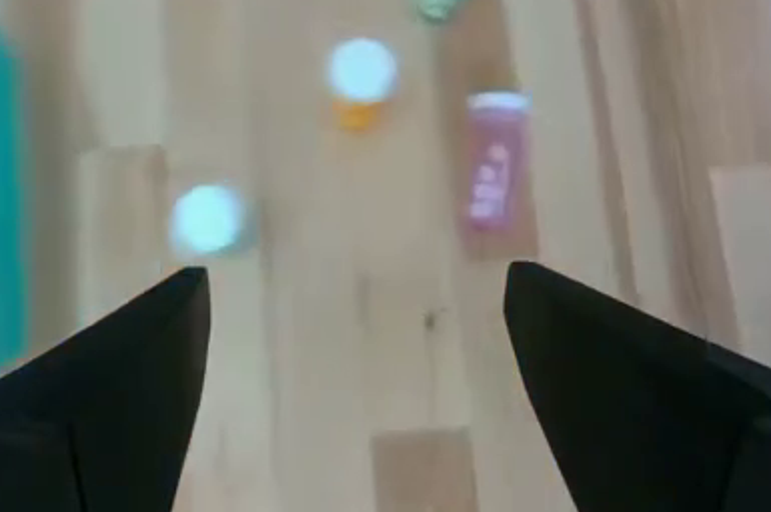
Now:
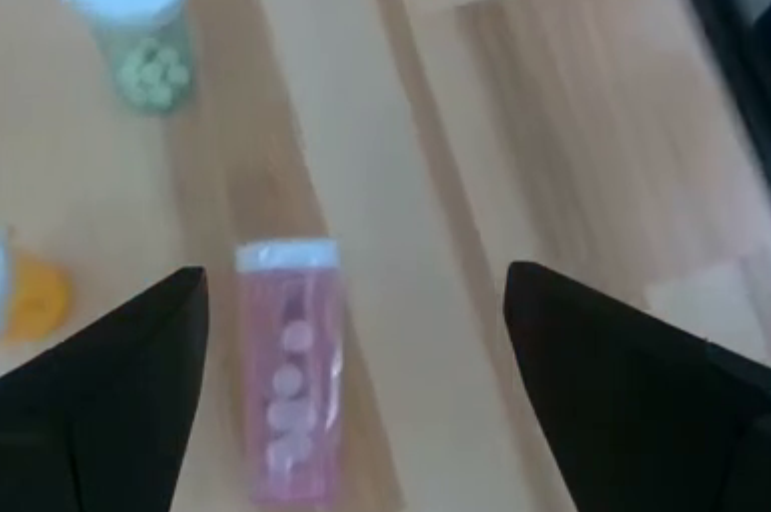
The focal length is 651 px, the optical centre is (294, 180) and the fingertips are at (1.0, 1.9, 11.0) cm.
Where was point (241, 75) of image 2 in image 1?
[484, 6]
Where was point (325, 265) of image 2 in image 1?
[518, 109]
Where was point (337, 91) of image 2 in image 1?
[538, 22]
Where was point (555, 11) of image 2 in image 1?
[688, 1]
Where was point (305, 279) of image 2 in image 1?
[504, 124]
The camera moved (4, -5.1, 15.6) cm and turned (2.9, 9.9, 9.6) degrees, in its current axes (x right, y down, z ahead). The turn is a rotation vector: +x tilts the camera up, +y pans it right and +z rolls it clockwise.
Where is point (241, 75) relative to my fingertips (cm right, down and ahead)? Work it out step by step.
Match in image 1: (484, 6)
Lens distortion: small
With the camera's turn undone = (484, 6) rotated by (-2.9, -9.9, -9.6) degrees = (338, 27)
Parallax in x = 338 - 241 = 97 px
Pixels from centre = 338 - 294 = 44 px
Depth = (focal length × move right - pixels from centre × move ahead) / parallax = (651 × 4 - 44 × 15.6) / 97 = (2604 - 686.4) / 97 = 1917.6 / 97 = 19.8 cm
Right of the camera = (x - centre x) × depth / focal length = (241 - 294) × 19.8 / 651 = -1.6 cm
Down from the camera = (y - centre y) × depth / focal length = (75 - 180) × 19.8 / 651 = -3.2 cm
From the fingertips = (right, down, depth) - fingertips = (-1.6, -3.2, 19.8) - (1.0, 1.9, 11.0) = (-2.6, -5.1, 8.8) cm
Between the fingers? no
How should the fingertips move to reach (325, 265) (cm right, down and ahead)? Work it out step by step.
Match in image 1: (518, 109)
Lens distortion: small
With the camera's turn undone = (518, 109) rotated by (-2.9, -9.9, -9.6) degrees = (386, 119)
Parallax in y = 119 - 265 = -146 px
Pixels from centre = 119 - 180 = -61 px
Depth = (focal length × move down - pixels from centre × move ahead) / parallax = (651 × (-5.1) - (-61) × 15.6) / (-146) = (-3320.1 - (-951.6)) / (-146) = -2368.5 / (-146) = 16.2 cm
Right of the camera = (x - centre x) × depth / focal length = (325 - 294) × 16.2 / 651 = 0.8 cm
Down from the camera = (y - centre y) × depth / focal length = (265 - 180) × 16.2 / 651 = 2.1 cm
From the fingertips = (right, down, depth) - fingertips = (0.8, 2.1, 16.2) - (1.0, 1.9, 11.0) = (-0.2, 0.2, 5.2) cm
Between the fingers? no
